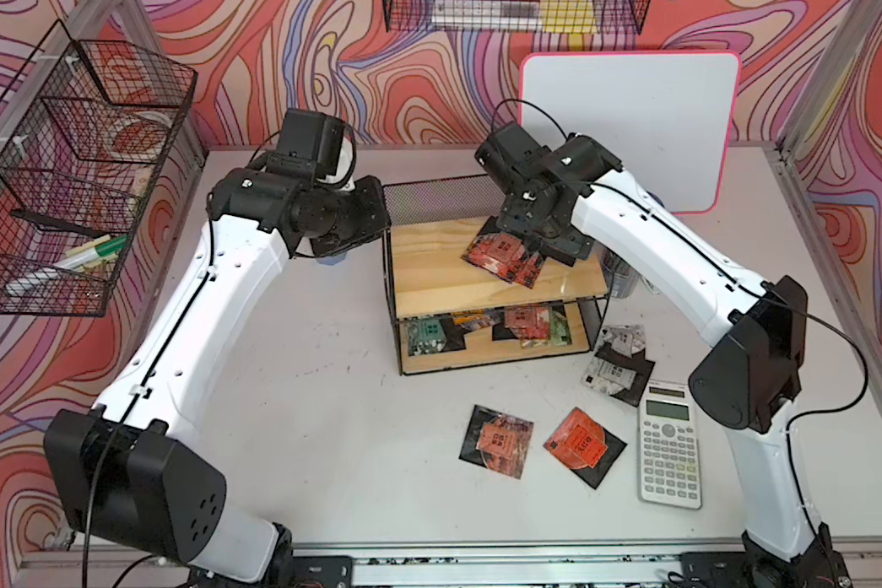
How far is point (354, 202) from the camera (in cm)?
69.3
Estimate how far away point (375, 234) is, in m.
0.697
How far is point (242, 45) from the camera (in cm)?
108.5
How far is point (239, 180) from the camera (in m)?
0.546
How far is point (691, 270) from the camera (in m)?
0.545
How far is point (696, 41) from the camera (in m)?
1.096
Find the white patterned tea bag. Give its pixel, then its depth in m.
(619, 365), 0.922 m
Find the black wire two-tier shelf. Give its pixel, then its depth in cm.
(449, 308), 82.2 cm
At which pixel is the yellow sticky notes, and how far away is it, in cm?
(557, 8), 92.4 cm
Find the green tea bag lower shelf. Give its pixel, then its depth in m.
(426, 335), 0.946 m
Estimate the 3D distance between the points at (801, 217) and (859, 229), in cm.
10.8
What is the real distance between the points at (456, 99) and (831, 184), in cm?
71.1
